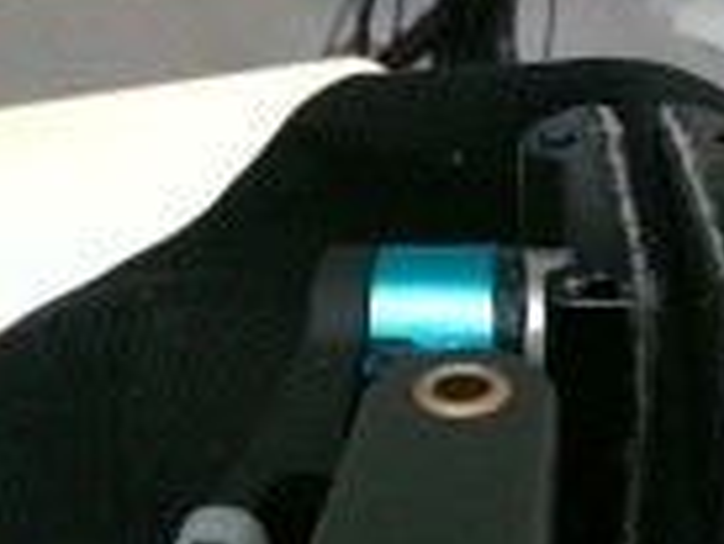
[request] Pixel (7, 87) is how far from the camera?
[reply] 185.0 centimetres from the camera.
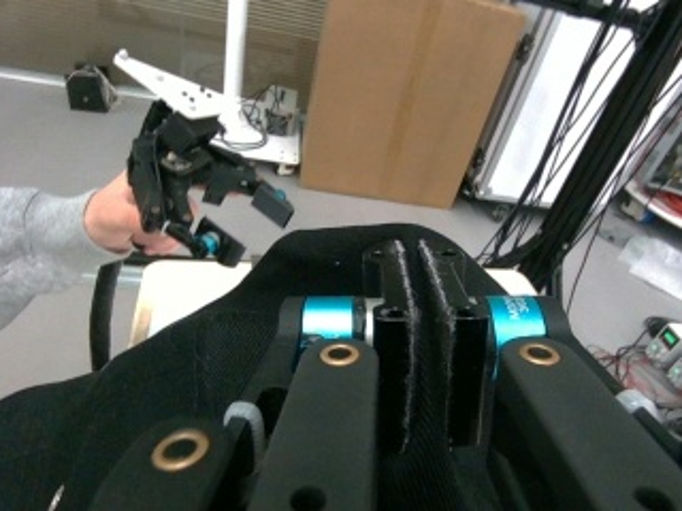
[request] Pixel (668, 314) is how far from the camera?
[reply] 192.8 centimetres from the camera.
